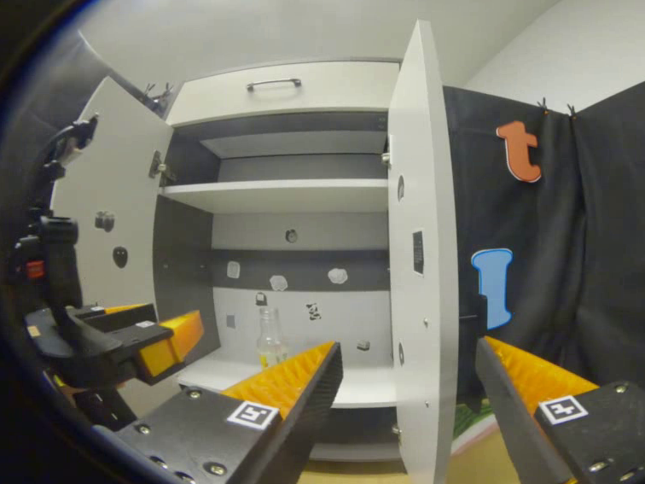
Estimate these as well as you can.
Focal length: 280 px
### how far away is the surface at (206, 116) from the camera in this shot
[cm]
Around 48.9 cm

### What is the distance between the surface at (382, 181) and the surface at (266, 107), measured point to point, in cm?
Around 28.7 cm

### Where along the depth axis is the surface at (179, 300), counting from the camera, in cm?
Around 58.3 cm

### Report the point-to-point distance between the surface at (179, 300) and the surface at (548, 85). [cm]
Around 187.7 cm

